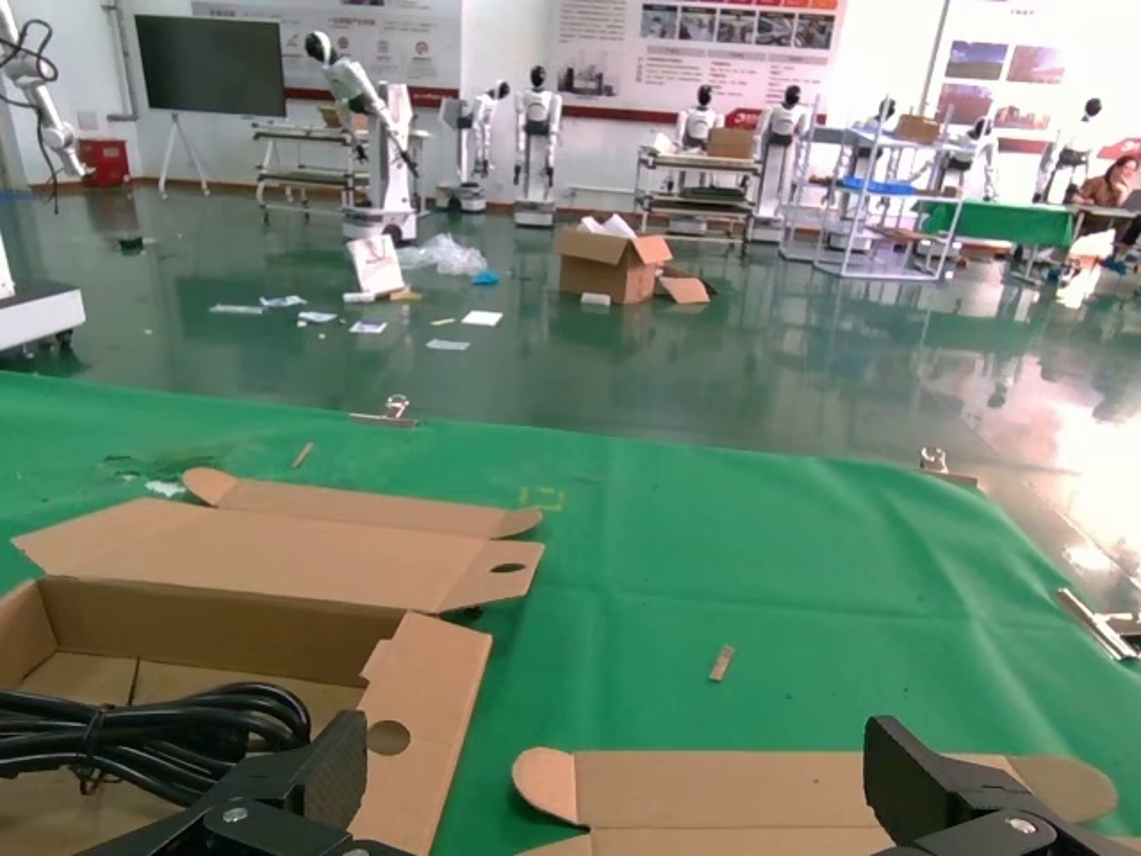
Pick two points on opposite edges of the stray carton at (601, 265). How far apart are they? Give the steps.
True size ≈ 56.6 cm
Endpoints: (562, 262), (656, 271)
Size in the image = √((656 - 562)² + (271 - 262)²) = 94 px
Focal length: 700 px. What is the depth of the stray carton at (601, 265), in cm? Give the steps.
Depth = focal length × true size / size in the image = 700 × 56.6 / 94 = 421.5 cm
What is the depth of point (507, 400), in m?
2.835
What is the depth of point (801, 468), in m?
0.716
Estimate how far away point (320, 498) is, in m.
0.600
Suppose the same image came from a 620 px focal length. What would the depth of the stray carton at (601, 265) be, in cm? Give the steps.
Depth = focal length × true size / size in the image = 620 × 56.6 / 94 = 373.3 cm
